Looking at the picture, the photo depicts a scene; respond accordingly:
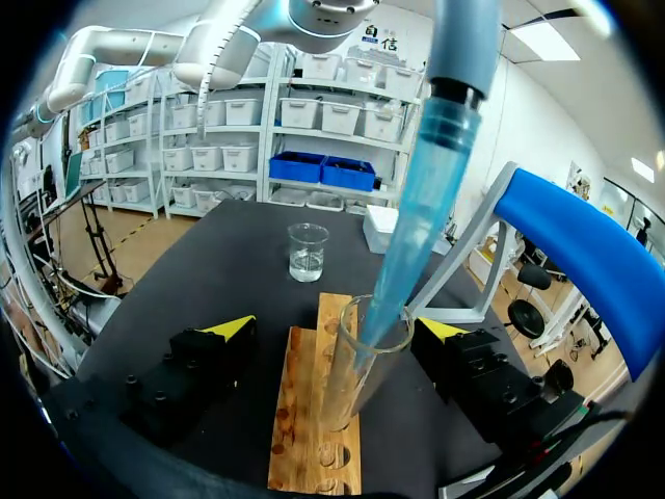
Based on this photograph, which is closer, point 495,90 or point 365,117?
point 365,117

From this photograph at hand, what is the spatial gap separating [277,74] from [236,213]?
1424 mm

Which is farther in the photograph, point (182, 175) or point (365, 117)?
point (182, 175)

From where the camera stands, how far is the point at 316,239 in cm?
36.6

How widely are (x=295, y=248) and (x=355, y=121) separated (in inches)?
55.99

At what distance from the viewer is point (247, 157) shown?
5.428ft

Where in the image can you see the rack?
(317, 417)

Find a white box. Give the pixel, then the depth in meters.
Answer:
[386, 225], 0.470 meters

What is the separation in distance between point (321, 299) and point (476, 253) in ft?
7.145

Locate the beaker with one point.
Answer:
(309, 253)

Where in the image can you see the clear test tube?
(357, 363)

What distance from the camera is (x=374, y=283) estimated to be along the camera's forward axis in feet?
1.299

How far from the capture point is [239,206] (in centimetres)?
59.4

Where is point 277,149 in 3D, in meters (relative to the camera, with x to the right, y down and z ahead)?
(-0.576, -0.918, 1.948)

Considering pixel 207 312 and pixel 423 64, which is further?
pixel 423 64

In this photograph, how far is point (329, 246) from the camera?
482 mm

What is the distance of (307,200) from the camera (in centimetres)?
200.7

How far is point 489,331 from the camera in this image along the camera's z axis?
1.000ft

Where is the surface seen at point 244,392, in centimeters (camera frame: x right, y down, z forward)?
(-10.3, 16.7, 18.8)

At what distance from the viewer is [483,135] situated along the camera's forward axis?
1.912 meters

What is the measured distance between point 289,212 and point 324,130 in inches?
45.80
